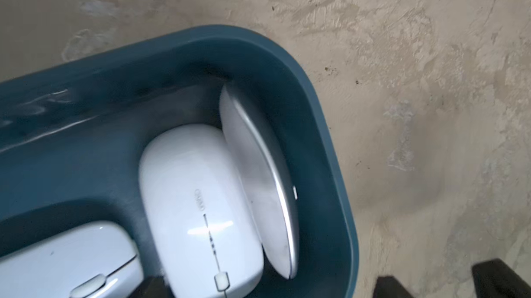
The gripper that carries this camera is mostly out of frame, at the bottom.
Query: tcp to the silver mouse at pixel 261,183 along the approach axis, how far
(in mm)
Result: 57 mm ahead.
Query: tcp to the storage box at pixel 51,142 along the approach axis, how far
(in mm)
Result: 68 mm ahead.
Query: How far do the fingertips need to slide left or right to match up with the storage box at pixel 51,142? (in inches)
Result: For the storage box at pixel 51,142: 4.5 in left.
